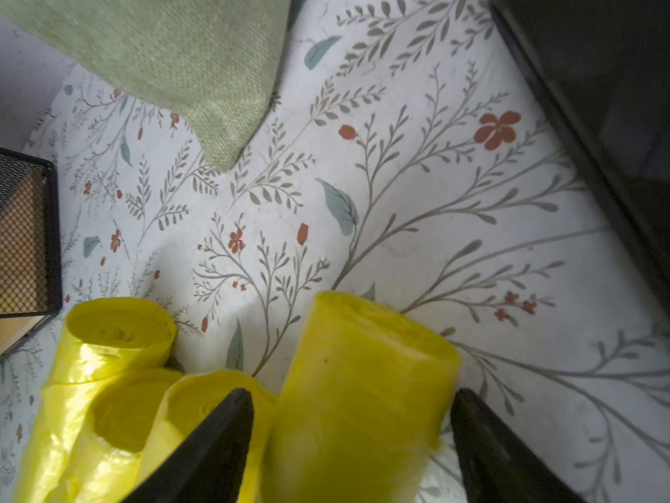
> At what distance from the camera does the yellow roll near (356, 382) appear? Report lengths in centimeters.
Looks like 7.5 centimeters.
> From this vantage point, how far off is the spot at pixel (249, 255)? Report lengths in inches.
Maybe 6.4 inches.
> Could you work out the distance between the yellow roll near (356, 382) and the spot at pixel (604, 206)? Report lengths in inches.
Roughly 3.3 inches in a straight line.
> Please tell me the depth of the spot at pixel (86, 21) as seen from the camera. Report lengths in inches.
Approximately 4.3 inches.
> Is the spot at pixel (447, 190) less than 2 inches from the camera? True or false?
False
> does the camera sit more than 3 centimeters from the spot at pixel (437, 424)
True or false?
True
